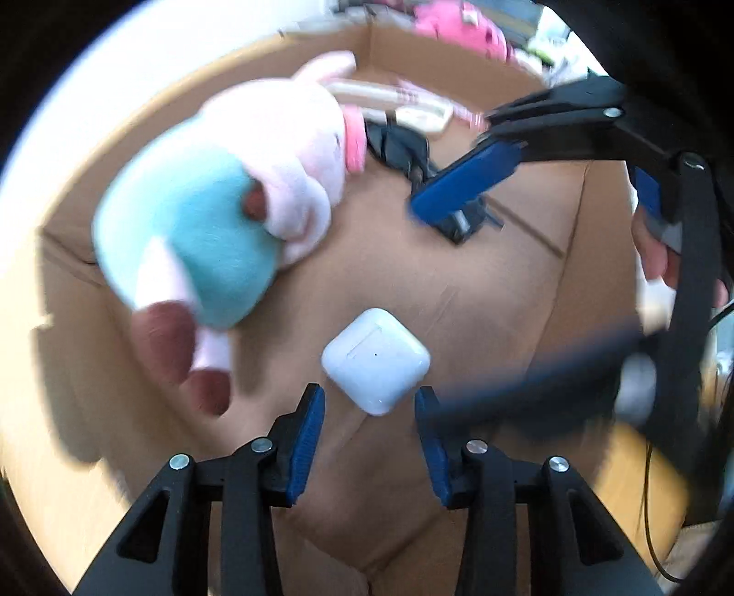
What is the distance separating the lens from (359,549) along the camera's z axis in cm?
15.4

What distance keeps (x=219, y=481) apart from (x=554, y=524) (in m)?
0.09

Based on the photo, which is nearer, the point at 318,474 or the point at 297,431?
the point at 297,431

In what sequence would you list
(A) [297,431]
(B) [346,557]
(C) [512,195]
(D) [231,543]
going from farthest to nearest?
(C) [512,195]
(B) [346,557]
(A) [297,431]
(D) [231,543]

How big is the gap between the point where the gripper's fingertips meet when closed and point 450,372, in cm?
8.1

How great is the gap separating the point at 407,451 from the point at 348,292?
12.6 cm

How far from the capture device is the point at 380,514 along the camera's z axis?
165 millimetres

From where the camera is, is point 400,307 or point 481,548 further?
point 400,307

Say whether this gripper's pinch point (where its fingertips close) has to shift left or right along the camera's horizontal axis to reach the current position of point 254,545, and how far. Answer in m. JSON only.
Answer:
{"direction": "left", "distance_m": 0.023}

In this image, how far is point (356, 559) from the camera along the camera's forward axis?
15.1cm

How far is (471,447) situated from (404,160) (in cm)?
23.2

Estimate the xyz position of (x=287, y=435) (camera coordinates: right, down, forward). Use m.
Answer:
(-0.026, 0.039, 0.084)

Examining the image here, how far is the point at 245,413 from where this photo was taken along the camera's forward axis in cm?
18.6

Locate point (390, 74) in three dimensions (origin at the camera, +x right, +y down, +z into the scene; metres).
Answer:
(0.033, -0.362, 0.307)

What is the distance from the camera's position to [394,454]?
0.592 ft

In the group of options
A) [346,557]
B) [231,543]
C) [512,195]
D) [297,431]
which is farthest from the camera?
[512,195]

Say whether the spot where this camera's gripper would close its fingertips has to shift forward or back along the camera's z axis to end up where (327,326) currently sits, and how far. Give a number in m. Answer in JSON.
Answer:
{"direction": "forward", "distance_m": 0.079}

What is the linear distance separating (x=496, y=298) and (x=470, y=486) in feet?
0.55

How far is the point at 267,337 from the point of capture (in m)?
0.21

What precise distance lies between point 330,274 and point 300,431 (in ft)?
0.51

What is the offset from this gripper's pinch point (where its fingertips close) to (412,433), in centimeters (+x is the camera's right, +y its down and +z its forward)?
(3.1, 4.6, 5.5)

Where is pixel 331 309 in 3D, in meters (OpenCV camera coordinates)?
(-0.028, -0.006, 0.214)

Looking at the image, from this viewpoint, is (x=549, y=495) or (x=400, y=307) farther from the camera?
(x=400, y=307)

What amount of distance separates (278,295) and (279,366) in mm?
57

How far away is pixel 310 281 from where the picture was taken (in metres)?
0.22

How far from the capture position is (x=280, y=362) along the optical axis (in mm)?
200

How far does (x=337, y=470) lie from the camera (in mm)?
176
